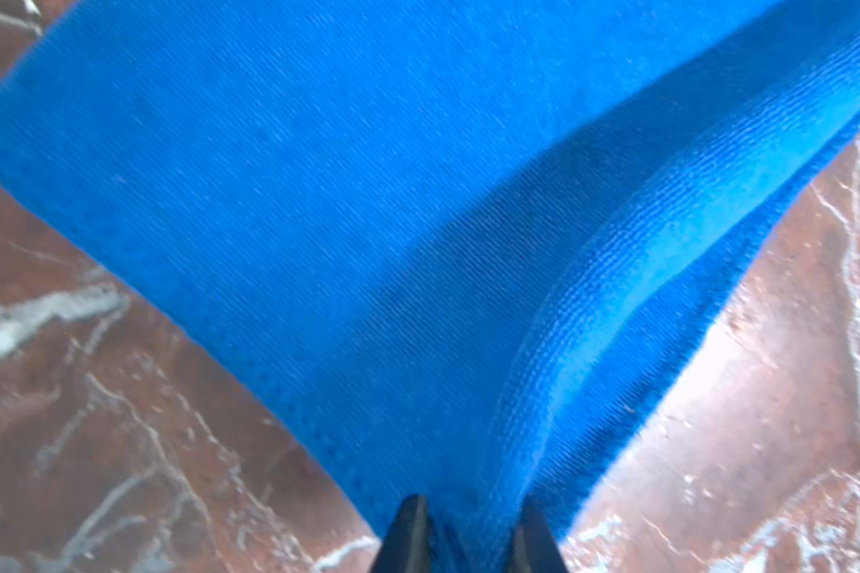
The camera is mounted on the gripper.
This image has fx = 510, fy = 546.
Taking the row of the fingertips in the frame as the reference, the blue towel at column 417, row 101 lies above it.
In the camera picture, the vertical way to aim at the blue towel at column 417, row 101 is up.
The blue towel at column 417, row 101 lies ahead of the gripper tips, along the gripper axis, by 7 centimetres.
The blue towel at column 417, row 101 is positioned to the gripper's left.
